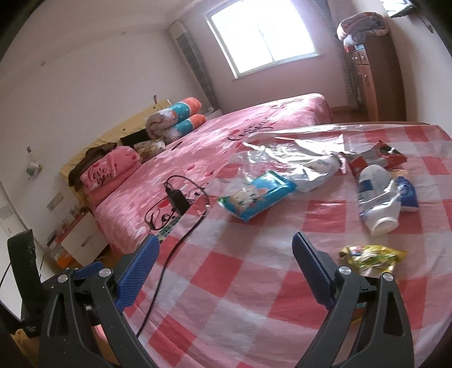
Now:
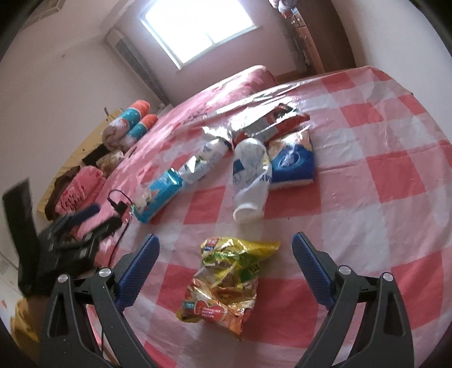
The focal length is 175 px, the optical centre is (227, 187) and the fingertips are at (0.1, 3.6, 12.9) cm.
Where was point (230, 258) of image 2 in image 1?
[390, 259]
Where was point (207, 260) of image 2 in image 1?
[366, 262]
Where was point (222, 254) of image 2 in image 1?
[385, 256]
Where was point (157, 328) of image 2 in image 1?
[268, 346]
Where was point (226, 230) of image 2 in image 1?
[357, 240]
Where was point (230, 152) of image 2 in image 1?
[340, 172]
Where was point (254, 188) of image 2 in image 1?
[393, 206]
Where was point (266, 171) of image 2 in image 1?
[398, 194]
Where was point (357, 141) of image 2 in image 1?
[436, 186]
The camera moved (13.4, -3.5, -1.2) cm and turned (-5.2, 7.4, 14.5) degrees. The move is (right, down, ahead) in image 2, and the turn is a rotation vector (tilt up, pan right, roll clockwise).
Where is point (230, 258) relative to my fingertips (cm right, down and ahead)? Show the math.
Match in image 1: (390, 259)
Lens distortion: too large to triangulate
Estimated depth ~ 12.3 cm
Right of the camera ~ 0.2 cm
Down from the camera ~ 5.3 cm
Offset = (right, down, depth) - fingertips = (0.2, 5.3, 12.3) - (0.1, 3.6, 12.9) = (0.1, 1.7, -0.6) cm
Would the fingertips close on that exact spot? maybe
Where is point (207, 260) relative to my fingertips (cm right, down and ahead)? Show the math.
Match in image 1: (366, 262)
Lens distortion: too large to triangulate
Estimated depth ~ 13.3 cm
Right of the camera ~ -1.7 cm
Down from the camera ~ 5.9 cm
Offset = (right, down, depth) - fingertips = (-1.7, 5.9, 13.3) - (0.1, 3.6, 12.9) = (-1.8, 2.3, 0.4) cm
Would the fingertips close on that exact spot? no
